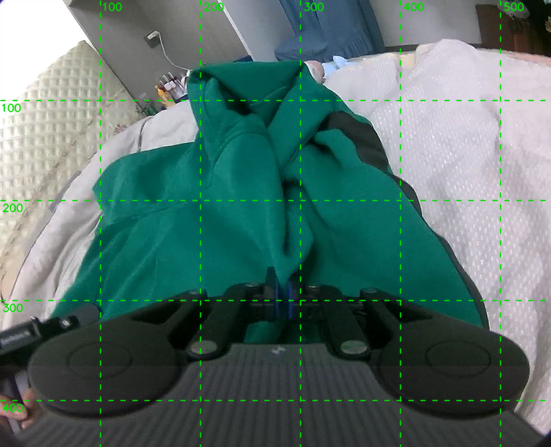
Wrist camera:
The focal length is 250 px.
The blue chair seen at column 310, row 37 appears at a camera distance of 121 cm.
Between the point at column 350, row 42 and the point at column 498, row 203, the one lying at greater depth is the point at column 350, row 42.
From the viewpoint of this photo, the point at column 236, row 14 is 103 cm away.
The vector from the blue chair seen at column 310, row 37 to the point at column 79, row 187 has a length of 136 cm.
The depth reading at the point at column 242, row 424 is 3 cm.
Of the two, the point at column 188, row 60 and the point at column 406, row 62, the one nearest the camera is the point at column 406, row 62.
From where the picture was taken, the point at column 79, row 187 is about 54 cm away.
